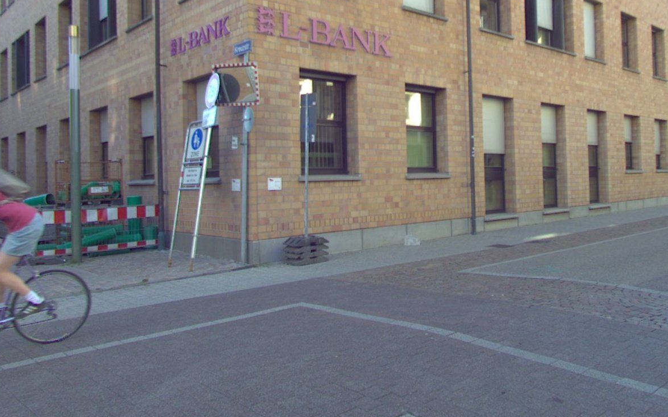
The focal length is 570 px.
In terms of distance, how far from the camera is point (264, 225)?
10.1 metres

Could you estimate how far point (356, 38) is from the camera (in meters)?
11.5

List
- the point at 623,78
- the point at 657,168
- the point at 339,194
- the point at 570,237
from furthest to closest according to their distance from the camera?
the point at 657,168, the point at 623,78, the point at 570,237, the point at 339,194

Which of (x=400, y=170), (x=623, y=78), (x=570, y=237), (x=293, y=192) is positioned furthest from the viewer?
(x=623, y=78)

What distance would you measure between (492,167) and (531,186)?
1.49 meters

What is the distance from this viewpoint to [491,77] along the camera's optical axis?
1472 cm

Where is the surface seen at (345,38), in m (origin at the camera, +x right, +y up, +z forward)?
(0.23, 3.35, 11.23)

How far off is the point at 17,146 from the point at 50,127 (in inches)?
194

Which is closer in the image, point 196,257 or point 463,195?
point 196,257

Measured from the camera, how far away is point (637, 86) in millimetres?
21117

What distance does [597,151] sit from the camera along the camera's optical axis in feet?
64.5

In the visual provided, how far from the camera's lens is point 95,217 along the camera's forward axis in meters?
5.39

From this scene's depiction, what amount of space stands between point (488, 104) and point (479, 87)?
0.85 m

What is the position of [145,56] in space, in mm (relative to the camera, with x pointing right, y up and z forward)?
(-4476, 3497, 13258)

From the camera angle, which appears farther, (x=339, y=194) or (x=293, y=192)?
(x=339, y=194)

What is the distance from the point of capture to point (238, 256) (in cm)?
1031

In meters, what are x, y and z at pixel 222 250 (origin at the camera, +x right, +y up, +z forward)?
(-2.09, -0.75, 10.75)

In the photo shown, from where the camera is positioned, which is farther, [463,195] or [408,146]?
[463,195]

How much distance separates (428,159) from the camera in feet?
45.9

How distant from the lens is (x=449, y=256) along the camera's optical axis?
37.2ft

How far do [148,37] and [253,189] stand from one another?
552cm

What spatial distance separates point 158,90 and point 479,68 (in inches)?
313

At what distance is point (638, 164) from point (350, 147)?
49.2ft
